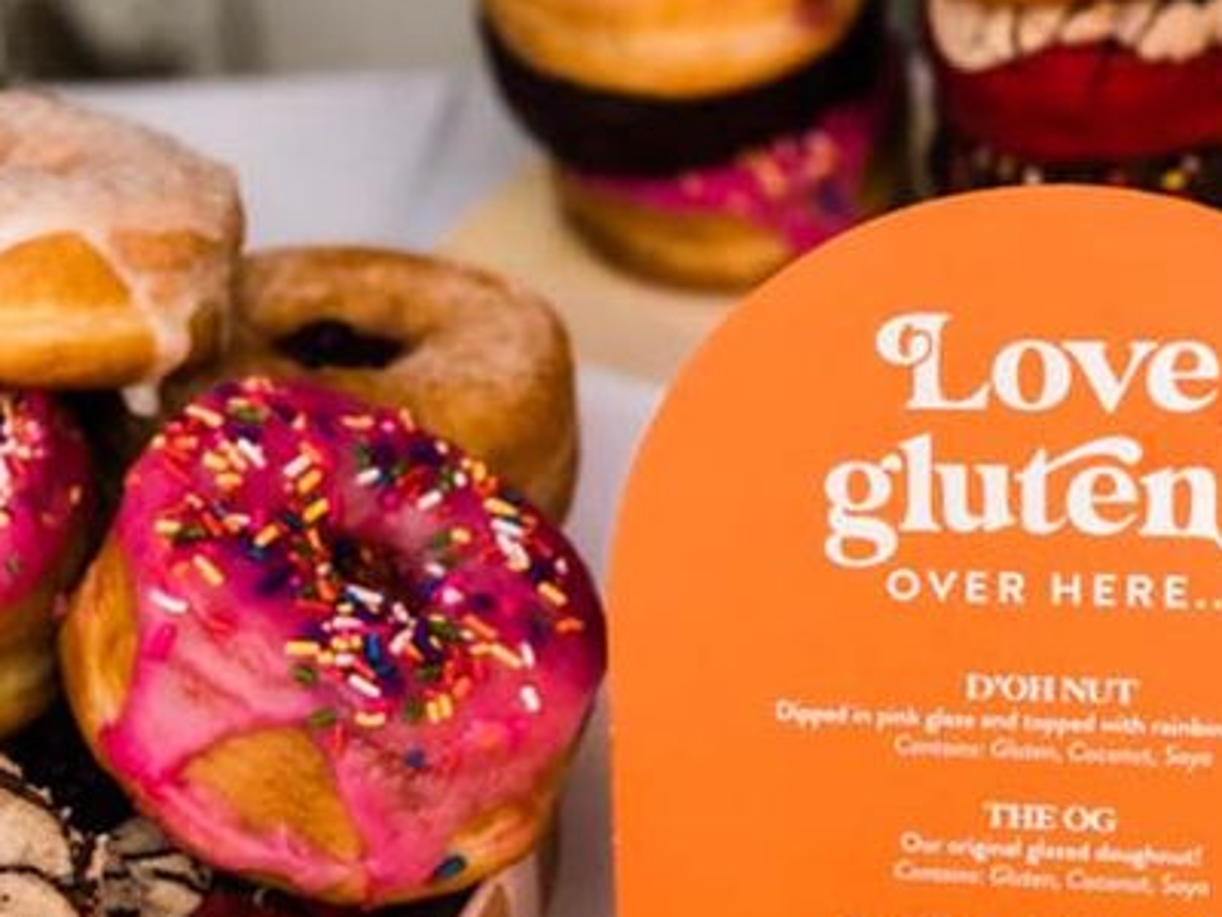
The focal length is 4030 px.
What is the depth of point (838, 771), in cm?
59.8
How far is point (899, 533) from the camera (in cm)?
58.2
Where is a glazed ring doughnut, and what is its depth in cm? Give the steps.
Position in the image: (331, 649)
Edges: (129, 490), (545, 814)
Apparent span = sqrt((545 - 129)^2 + (814 - 490)^2) = 527 px
True span ≈ 8.3 cm
Distance from the camera = focal length * true span / apparent span = 4030 * 8.3 / 527 = 63.5 cm
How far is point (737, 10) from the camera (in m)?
0.896
